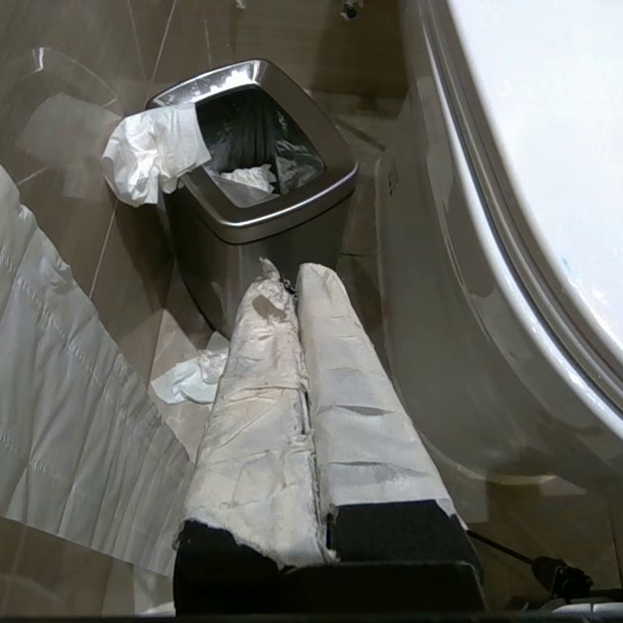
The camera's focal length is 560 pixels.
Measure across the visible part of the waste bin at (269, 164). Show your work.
Physical size ≈ 22.6 cm
Endpoints: (170, 231), (332, 123)
Size in pixels = √((332 − 170)² + (231 − 123)²) = 195 px
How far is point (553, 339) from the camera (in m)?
0.35
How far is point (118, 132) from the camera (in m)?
0.59
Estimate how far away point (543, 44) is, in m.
0.42
